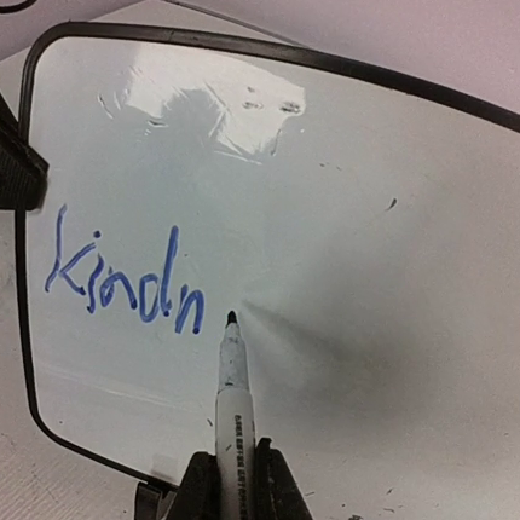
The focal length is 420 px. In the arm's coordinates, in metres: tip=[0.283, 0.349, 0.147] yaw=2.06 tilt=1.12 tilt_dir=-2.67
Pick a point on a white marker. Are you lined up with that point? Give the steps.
White marker: at (236, 443)
Where the gripper would land if lowered vertically: (243, 470)
Gap right in the image ~ -0.002 m
Gap up in the image ~ 0.005 m
Image right, in the arm's axes = (cos(yaw), sin(yaw)) = (cos(2.06), sin(2.06)) = (-0.470, 0.883)
Image up, in the arm's axes = (-sin(yaw), cos(yaw)) = (-0.883, -0.470)
Move = gap right * image right + gap up * image up = -0.002 * (-0.470, 0.883) + 0.005 * (-0.883, -0.470) = (-0.003, -0.004) m
Goal = tip + move = (0.283, 0.349) + (-0.003, -0.004) = (0.280, 0.345) m
Length of the move = sqrt((-0.003)**2 + (-0.004)**2) = 0.005 m
Lined up (within 0.02 m)? 0.005 < 0.02, so yes
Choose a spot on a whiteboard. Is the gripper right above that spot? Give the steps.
Whiteboard: at (416, 247)
Where the gripper would land if lowered vertically: (243, 470)
Gap right in the image ~ 0.056 m
Gap up in the image ~ 0.063 m
Image right, in the arm's axes = (cos(yaw), sin(yaw)) = (cos(2.06), sin(2.06)) = (-0.470, 0.883)
Image up, in the arm's axes = (-sin(yaw), cos(yaw)) = (-0.883, -0.470)
Move = gap right * image right + gap up * image up = 0.056 * (-0.470, 0.883) + 0.063 * (-0.883, -0.470) = (-0.082, 0.020) m
Goal = tip + move = (0.283, 0.349) + (-0.082, 0.020) = (0.201, 0.369) m
Length of the move = sqrt((-0.082)**2 + 0.020**2) = 0.084 m
Lined up (within 0.02 m)? 0.084 >= 0.02, so no
